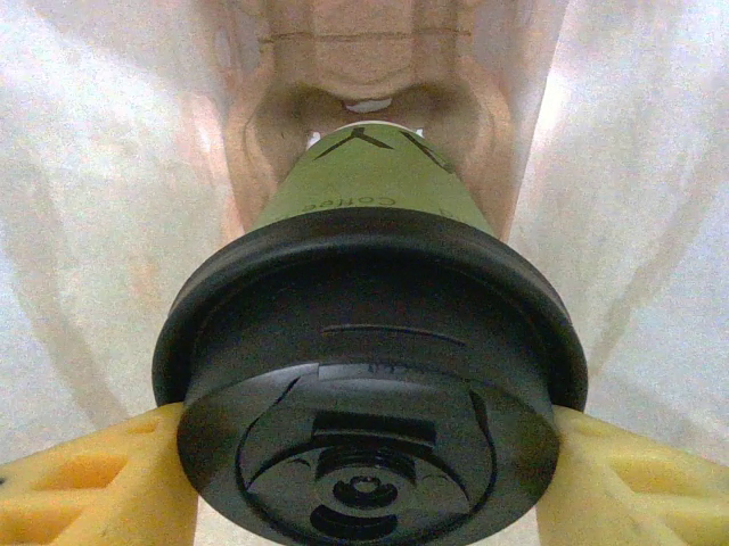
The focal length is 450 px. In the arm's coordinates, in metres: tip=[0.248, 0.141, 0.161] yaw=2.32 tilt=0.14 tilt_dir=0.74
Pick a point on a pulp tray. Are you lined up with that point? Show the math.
Pulp tray: at (365, 68)
Going straight down, the gripper lands at: (368, 432)
Error right in the image ≈ -0.001 m
Error up in the image ≈ 0.052 m
Image right, in the arm's axes = (cos(yaw), sin(yaw)) = (cos(2.32), sin(2.32)) = (-0.681, 0.732)
Image up, in the arm's axes = (-sin(yaw), cos(yaw)) = (-0.732, -0.681)
Move = error right × image right + error up × image up = -0.001 × (-0.681, 0.732) + 0.052 × (-0.732, -0.681) = (-0.037, -0.036) m
New position = tip + move = (0.248, 0.141) + (-0.037, -0.036) = (0.211, 0.105) m
Distance to move = √((-0.037)² + (-0.036)²) = 0.052 m
Lined up (within 0.02 m)? 0.052 ≥ 0.02, so no
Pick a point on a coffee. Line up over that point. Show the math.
Coffee: at (370, 217)
Going straight down, the gripper lands at: (368, 432)
Error right in the image ≈ 0.000 m
Error up in the image ≈ 0.047 m
Image right, in the arm's axes = (cos(yaw), sin(yaw)) = (cos(2.32), sin(2.32)) = (-0.681, 0.732)
Image up, in the arm's axes = (-sin(yaw), cos(yaw)) = (-0.732, -0.681)
Move = error right × image right + error up × image up = 0.000 × (-0.681, 0.732) + 0.047 × (-0.732, -0.681) = (-0.034, -0.032) m
New position = tip + move = (0.248, 0.141) + (-0.034, -0.032) = (0.214, 0.109) m
Distance to move = √((-0.034)² + (-0.032)²) = 0.047 m
Lined up already (within 0.02 m)? 0.047 ≥ 0.02, so no
